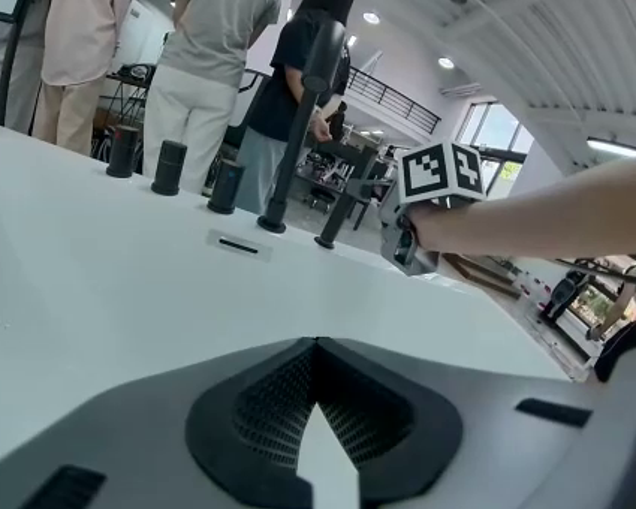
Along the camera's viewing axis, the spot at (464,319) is 482 mm out.
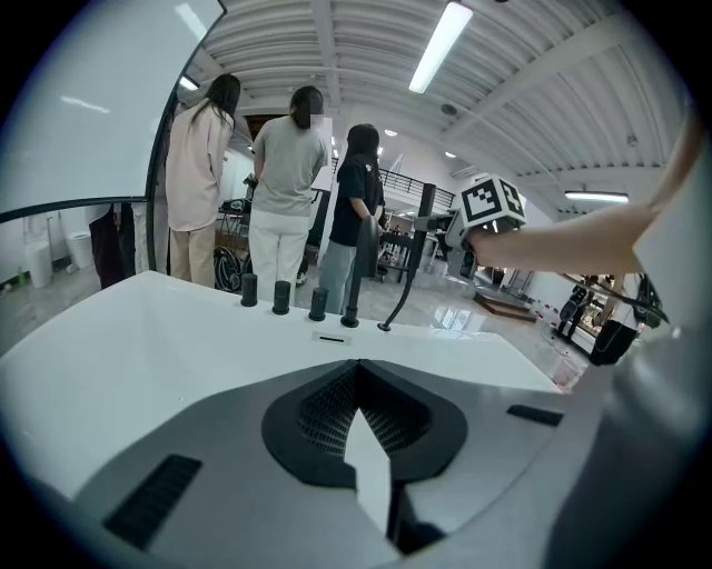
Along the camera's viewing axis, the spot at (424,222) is 300 mm out.
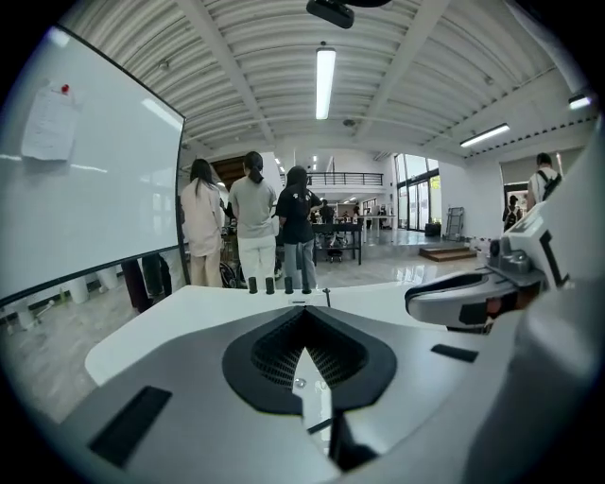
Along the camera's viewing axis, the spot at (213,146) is 2756 mm out.
